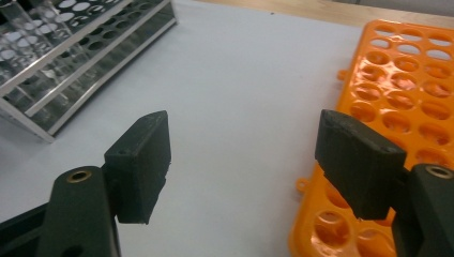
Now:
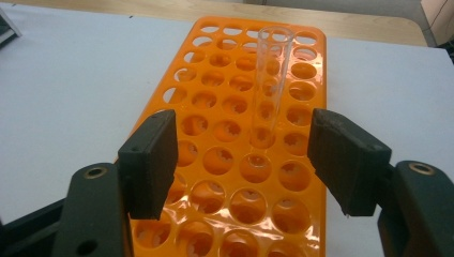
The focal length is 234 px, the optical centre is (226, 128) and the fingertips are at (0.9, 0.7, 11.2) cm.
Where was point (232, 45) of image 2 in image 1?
[413, 51]
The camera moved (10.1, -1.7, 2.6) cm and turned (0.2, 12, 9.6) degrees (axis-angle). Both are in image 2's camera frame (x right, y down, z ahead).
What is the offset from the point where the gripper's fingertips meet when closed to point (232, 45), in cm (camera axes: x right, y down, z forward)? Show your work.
Same point in image 1: (413, 51)
Lens distortion: small
Without the rotation = (413, 51) rotated by (-0.2, -12, -9.6) degrees = (331, 39)
Disparity in x = 331 - 232 = 99 px
Pixels from centre = 331 - 226 = 105 px
Depth = (focal length × move right - pixels from centre × move ahead) / disparity = (234 × 10.1 - 105 × 2.6) / 99 = (2363.4 - 273) / 99 = 2090.4 / 99 = 21.1 cm
Right of the camera = (x - centre x) × depth / focal length = (232 - 226) × 21.1 / 234 = 0.5 cm
Down from the camera = (y - centre y) × depth / focal length = (45 - 128) × 21.1 / 234 = -7.5 cm
From the fingertips = (right, down, depth) - fingertips = (0.5, -7.5, 21.1) - (0.9, 0.7, 11.2) = (-0.4, -8.2, 9.9) cm
If I closed now, would that point be between the fingertips? no
